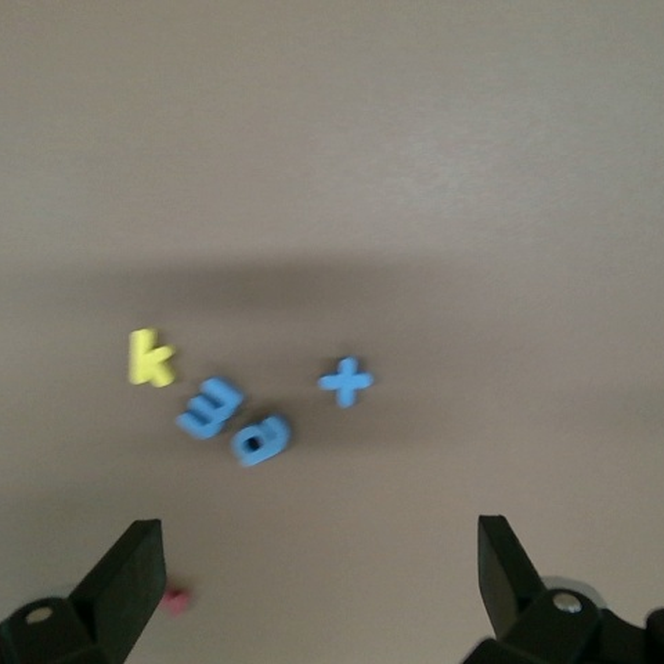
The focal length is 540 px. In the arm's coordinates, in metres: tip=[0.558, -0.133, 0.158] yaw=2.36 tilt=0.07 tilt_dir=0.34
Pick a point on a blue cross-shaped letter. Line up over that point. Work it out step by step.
Blue cross-shaped letter: at (347, 379)
Going straight down, the gripper lands at: (343, 386)
Gap right in the picture ≈ 0.003 m
Gap up in the picture ≈ 0.004 m
Picture right, in the arm's axes = (cos(yaw), sin(yaw)) = (cos(2.36), sin(2.36)) = (-0.710, 0.704)
Picture up, in the arm's axes = (-sin(yaw), cos(yaw)) = (-0.704, -0.710)
Move = gap right * picture right + gap up * picture up = 0.003 * (-0.710, 0.704) + 0.004 * (-0.704, -0.710) = (-0.005, -0.001) m
Target = tip + move = (0.558, -0.133) + (-0.005, -0.001) = (0.553, -0.134) m
Distance to move = sqrt((-0.005)^2 + (-0.001)^2) = 0.005 m
Lined up already (within 0.02 m)? 0.005 < 0.02, so yes
